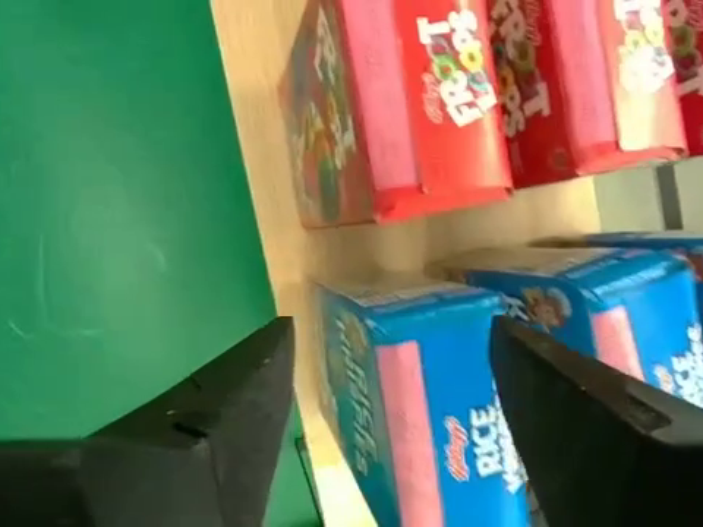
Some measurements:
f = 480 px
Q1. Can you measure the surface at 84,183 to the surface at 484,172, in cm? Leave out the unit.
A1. 31.8

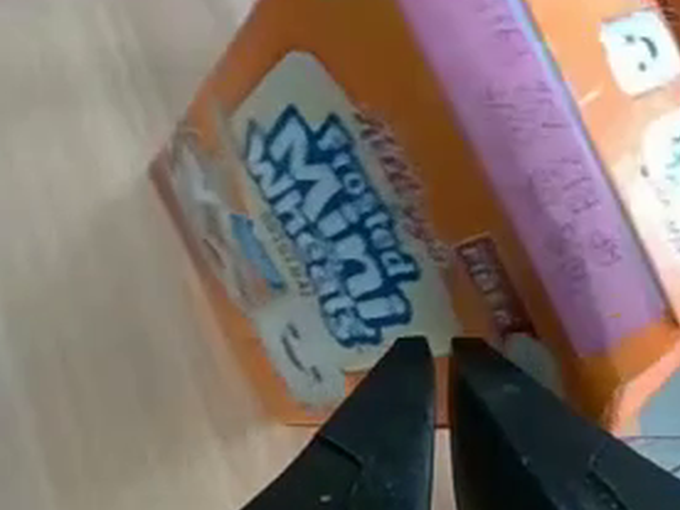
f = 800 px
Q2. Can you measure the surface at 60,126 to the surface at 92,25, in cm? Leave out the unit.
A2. 2.8

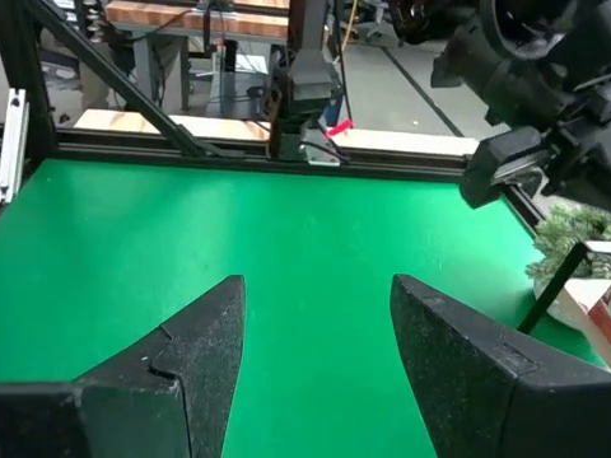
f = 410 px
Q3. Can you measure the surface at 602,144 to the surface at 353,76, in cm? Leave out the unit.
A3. 370.5

